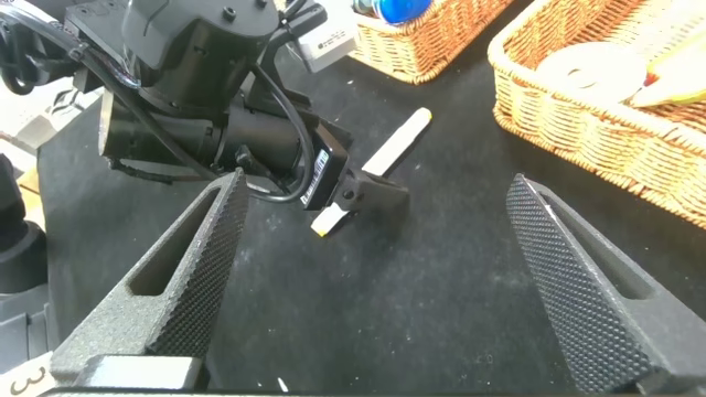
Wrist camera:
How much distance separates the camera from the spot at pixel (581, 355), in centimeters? 8.7 cm.
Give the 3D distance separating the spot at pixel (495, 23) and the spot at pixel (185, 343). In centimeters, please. 41.1 cm.
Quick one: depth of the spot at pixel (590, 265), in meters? 0.087 m.
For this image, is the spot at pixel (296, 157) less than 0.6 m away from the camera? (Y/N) Y.
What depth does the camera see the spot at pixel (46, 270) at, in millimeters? 484 mm.
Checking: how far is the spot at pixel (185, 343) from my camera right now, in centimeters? 8.2 cm.
